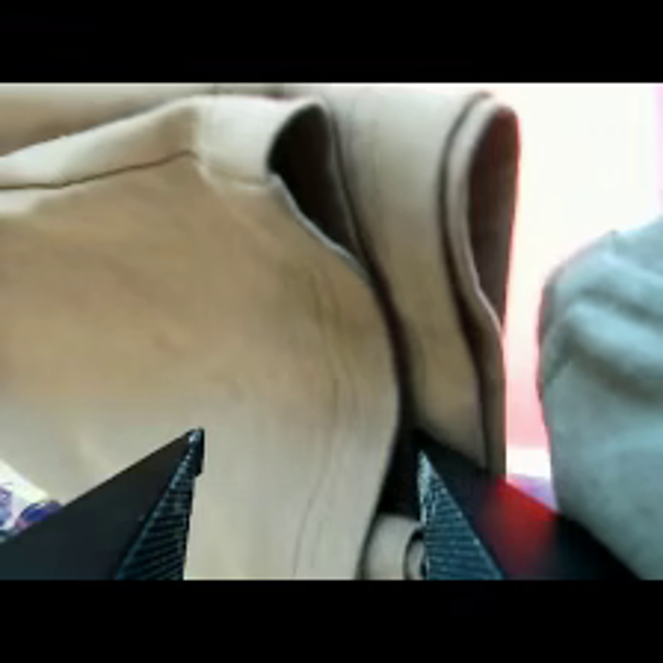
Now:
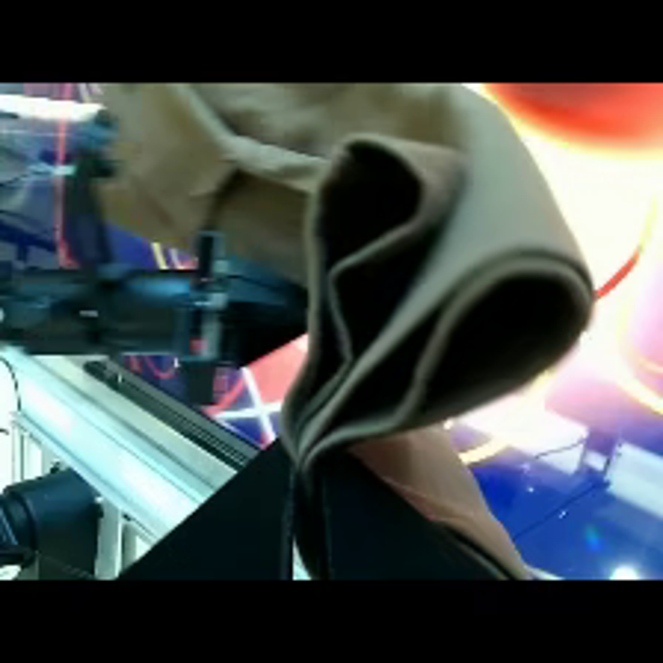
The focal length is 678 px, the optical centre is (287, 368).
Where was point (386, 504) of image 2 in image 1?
on the gripper
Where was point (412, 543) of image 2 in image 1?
on the gripper
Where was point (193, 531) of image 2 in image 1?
on the gripper
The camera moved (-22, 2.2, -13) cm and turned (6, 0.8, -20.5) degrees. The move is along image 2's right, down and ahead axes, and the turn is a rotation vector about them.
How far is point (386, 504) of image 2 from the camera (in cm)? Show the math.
In image 1: it moves with the camera, so can't triangulate
Depth ≈ 12.1 cm
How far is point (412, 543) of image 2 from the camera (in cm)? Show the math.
In image 1: it moves with the camera, so can't triangulate
Depth ≈ 10.6 cm
